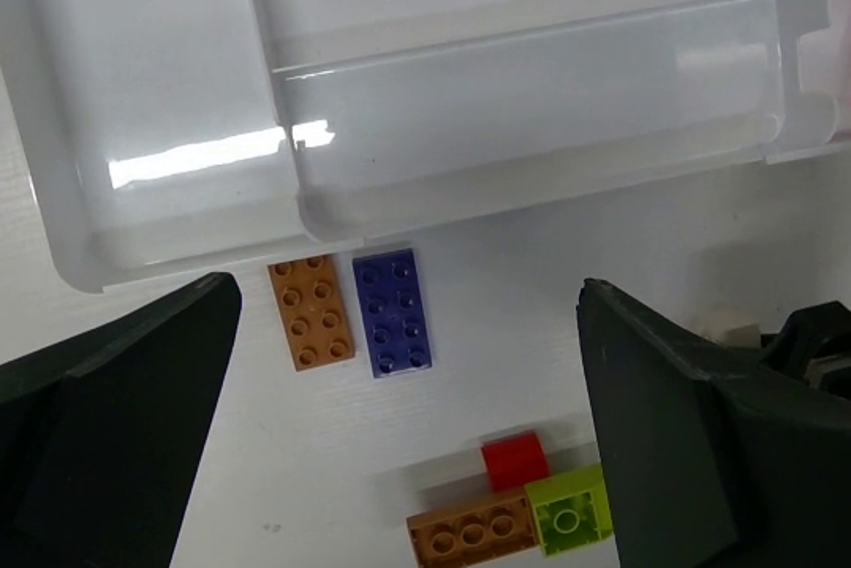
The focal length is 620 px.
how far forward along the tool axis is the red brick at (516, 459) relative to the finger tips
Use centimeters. Around 3 centimeters forward.
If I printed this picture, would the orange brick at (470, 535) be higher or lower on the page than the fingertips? The orange brick at (470, 535) is lower in the picture.
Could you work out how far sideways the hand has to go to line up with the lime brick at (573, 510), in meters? Best guess: 0.08 meters right.
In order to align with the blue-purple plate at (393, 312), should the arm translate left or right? Looks like left.
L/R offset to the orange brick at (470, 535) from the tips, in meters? Roughly 0.03 meters right.
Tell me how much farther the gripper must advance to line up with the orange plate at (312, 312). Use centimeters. Still 8 centimeters.
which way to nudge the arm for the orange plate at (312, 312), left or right Looks like left.
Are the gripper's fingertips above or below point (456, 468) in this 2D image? In the 2D image, the gripper's fingertips are above point (456, 468).
